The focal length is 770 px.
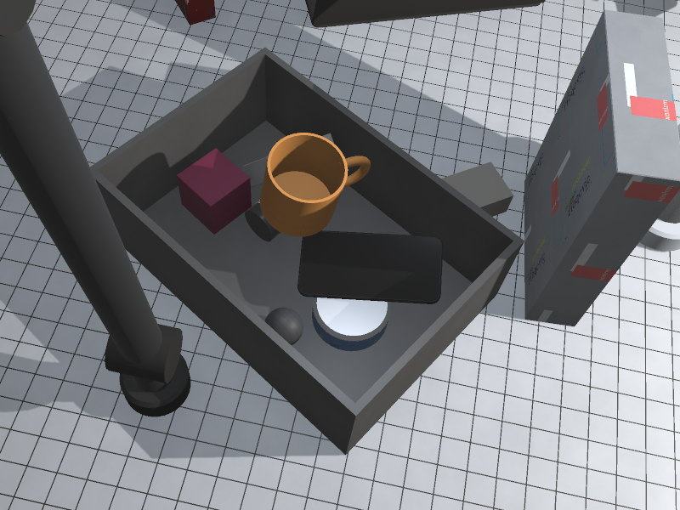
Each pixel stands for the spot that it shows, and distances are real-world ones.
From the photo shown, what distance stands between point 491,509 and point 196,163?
0.49 metres

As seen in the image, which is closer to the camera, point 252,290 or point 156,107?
point 252,290

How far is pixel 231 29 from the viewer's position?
108.5 centimetres

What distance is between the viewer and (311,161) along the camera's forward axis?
82.6cm

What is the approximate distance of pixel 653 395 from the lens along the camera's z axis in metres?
0.84

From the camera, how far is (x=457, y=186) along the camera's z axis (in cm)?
92.6

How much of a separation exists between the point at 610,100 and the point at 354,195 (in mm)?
352

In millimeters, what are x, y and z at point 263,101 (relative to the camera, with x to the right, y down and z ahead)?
(-96, -193, 965)

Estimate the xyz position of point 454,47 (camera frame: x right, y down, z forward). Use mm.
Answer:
(164, -297, 1098)

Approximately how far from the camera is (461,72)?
1073 millimetres

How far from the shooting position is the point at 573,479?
0.79 metres

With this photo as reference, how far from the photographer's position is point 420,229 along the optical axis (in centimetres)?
90.1

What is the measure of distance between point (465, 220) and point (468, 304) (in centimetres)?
10.2

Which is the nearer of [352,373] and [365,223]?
[352,373]

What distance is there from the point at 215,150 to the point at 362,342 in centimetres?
28.4

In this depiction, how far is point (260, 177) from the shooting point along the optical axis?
0.88 metres

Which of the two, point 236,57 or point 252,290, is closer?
point 252,290
